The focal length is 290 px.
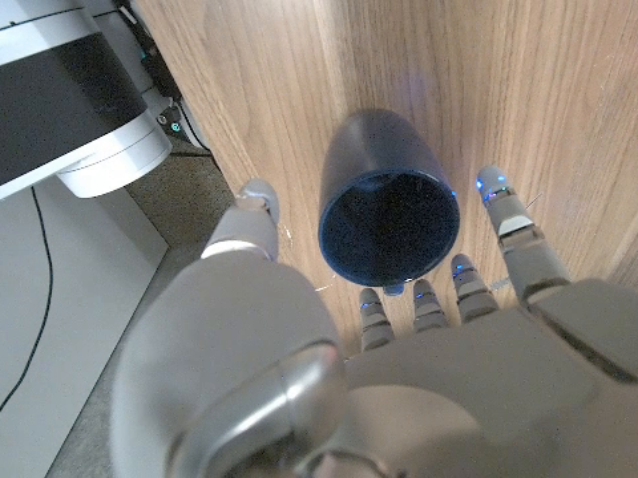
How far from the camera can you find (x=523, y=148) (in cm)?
23.8

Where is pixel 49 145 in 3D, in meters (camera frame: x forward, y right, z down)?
(0.398, -0.321, -0.102)

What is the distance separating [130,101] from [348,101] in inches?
14.59

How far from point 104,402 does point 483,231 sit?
1.235 metres

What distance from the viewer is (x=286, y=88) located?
0.222 meters

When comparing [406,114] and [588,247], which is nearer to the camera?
[406,114]

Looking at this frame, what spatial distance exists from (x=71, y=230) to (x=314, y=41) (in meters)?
1.247

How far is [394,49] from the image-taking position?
0.203 meters

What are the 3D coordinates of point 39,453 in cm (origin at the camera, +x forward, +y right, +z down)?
(90.0, -78.5, 56.3)

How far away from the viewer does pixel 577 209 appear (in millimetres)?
271

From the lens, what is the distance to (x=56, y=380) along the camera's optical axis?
3.228 feet

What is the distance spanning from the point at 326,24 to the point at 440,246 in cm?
15.1

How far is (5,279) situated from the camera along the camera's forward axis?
920mm

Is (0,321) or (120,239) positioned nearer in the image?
(0,321)

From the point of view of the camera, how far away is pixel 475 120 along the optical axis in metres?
0.226

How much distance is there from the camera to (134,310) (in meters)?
1.295

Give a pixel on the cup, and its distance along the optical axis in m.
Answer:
[388,199], 0.246 m

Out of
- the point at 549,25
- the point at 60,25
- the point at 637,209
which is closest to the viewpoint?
the point at 549,25
